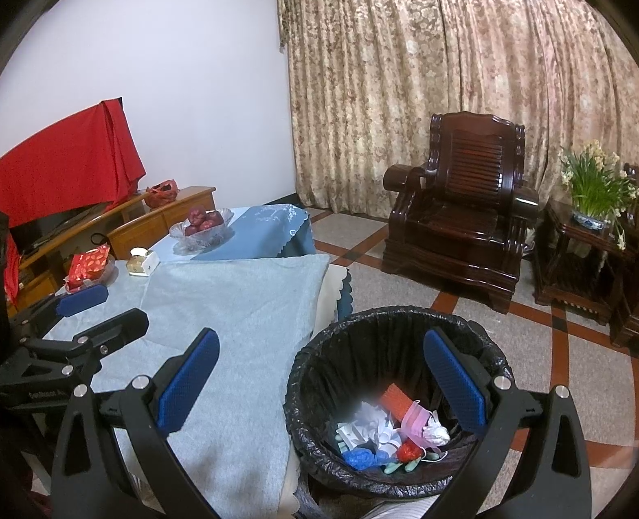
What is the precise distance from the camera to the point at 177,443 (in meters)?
0.250

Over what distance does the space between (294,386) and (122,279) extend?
0.784 meters

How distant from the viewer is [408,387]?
1.517 ft

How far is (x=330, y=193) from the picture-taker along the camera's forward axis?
2.472 metres

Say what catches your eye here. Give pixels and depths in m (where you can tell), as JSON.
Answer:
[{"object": "dish", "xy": [109, 272], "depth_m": 0.681}, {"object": "flower stand", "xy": [586, 239]}, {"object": "small box", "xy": [142, 262], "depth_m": 0.690}, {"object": "grey cloth", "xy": [240, 321], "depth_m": 0.491}, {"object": "black bag", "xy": [387, 321], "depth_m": 0.434}]

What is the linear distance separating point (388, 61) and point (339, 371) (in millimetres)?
2205

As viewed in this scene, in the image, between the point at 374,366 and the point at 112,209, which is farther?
the point at 112,209

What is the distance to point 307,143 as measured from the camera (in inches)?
94.76

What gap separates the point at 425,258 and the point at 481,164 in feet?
2.626

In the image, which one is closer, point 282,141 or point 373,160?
point 373,160

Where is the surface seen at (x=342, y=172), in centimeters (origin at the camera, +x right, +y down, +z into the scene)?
(21.9, -83.9, 231.1)

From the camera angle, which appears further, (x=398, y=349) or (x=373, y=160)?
(x=373, y=160)

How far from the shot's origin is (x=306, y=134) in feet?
7.780

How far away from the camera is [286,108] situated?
7.576 ft

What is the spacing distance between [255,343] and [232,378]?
8.6 centimetres

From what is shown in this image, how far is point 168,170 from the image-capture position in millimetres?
1606

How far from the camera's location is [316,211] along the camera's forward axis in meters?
2.593

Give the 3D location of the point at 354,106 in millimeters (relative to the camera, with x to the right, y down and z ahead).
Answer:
(306, -1373, 1916)
